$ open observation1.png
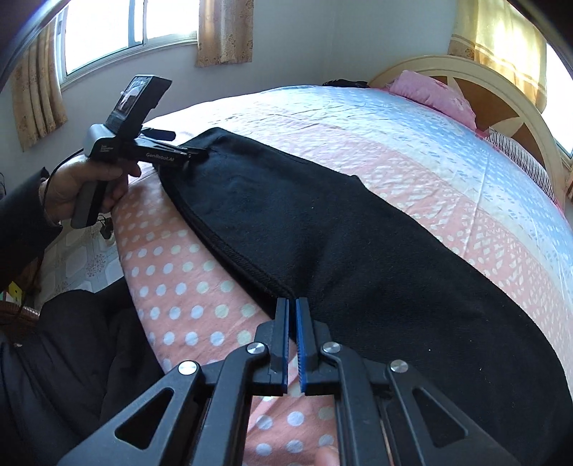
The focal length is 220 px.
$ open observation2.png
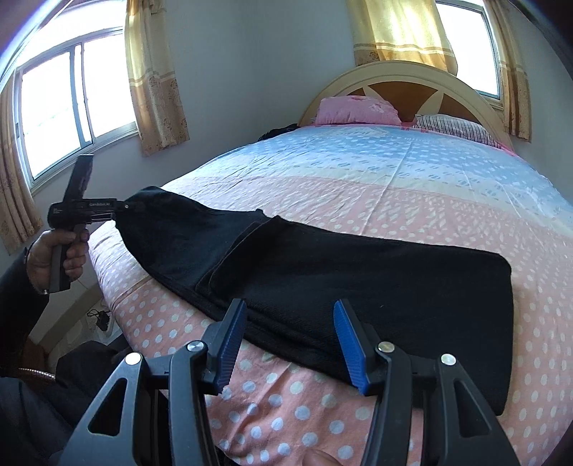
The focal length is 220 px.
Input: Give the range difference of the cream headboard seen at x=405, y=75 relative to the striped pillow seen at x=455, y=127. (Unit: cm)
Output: roughly 17.4 centimeters
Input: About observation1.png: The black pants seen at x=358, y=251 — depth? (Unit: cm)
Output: roughly 16.6 centimeters
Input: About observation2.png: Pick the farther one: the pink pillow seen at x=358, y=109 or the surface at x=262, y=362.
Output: the pink pillow seen at x=358, y=109
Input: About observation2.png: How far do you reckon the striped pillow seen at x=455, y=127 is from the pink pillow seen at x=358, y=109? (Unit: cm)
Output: roughly 67.3 centimeters
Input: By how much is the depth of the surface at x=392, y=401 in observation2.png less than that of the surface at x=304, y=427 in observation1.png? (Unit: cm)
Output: 5.0 centimeters
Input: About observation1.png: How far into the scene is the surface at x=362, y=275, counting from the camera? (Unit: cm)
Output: roughly 15.1 centimeters
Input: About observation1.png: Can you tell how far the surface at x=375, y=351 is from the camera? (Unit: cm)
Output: roughly 12.0 centimeters
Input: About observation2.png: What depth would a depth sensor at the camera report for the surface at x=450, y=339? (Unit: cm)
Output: roughly 12.0 centimeters
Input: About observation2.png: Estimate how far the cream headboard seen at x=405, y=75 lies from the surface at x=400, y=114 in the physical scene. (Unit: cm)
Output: roughly 35.6 centimeters
